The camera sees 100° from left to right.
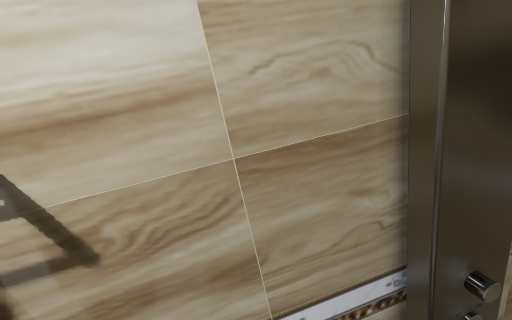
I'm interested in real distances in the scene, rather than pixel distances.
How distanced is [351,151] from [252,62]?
0.200 meters

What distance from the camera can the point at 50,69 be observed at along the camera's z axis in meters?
0.229

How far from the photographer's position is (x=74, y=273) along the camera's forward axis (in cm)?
28.7

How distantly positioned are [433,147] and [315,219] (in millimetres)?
196

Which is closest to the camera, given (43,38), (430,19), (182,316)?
(43,38)

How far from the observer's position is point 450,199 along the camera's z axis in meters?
0.325

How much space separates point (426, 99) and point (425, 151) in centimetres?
7.4

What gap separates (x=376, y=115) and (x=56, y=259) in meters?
0.485

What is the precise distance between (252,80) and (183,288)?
320 mm

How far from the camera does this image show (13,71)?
0.728 ft

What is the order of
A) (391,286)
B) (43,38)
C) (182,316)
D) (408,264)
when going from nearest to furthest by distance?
(43,38) < (182,316) < (408,264) < (391,286)

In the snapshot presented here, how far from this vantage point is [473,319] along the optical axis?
402 mm

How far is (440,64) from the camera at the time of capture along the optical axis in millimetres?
269

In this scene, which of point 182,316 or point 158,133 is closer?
point 158,133

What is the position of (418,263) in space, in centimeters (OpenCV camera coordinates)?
(28.6, 18.2, 38.3)

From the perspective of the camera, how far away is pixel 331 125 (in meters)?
0.321

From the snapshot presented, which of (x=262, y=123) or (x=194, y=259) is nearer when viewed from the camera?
(x=262, y=123)

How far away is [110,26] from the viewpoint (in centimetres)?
23.1

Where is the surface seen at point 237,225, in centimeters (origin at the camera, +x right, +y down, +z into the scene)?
(-2.8, 9.8, 32.6)

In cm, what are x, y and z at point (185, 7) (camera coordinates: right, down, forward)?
(-7.9, -17.0, 24.3)

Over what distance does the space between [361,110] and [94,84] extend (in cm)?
34.8

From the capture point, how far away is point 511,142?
32.5 cm

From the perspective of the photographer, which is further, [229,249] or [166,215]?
[229,249]
